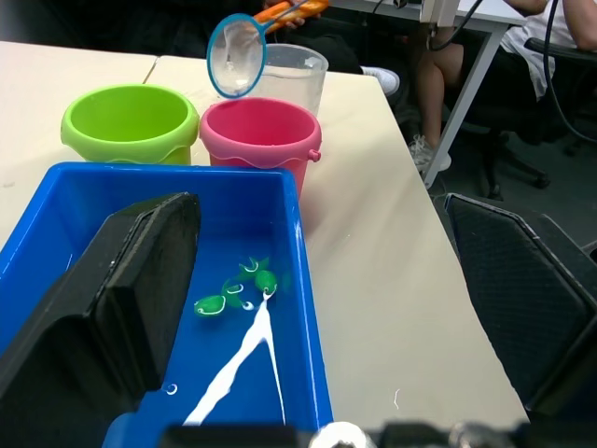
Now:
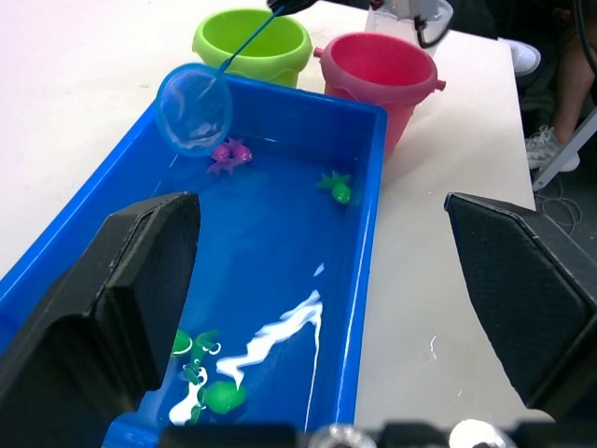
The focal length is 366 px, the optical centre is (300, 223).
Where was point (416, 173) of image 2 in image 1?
[331, 209]
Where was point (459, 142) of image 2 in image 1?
[360, 170]
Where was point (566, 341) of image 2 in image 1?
on the gripper
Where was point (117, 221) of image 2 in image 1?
on the gripper
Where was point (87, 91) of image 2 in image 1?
out of view
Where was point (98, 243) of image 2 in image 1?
on the gripper
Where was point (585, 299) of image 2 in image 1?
on the gripper
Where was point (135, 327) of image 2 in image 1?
on the gripper
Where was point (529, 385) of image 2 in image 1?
on the gripper
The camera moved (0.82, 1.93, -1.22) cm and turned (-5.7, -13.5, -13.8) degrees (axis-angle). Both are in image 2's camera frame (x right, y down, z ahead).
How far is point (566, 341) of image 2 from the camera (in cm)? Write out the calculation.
Match in image 1: it moves with the camera, so can't triangulate
Estimated depth ≈ 5.9 cm
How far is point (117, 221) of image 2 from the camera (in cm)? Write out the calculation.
Match in image 1: it moves with the camera, so can't triangulate
Estimated depth ≈ 7.0 cm
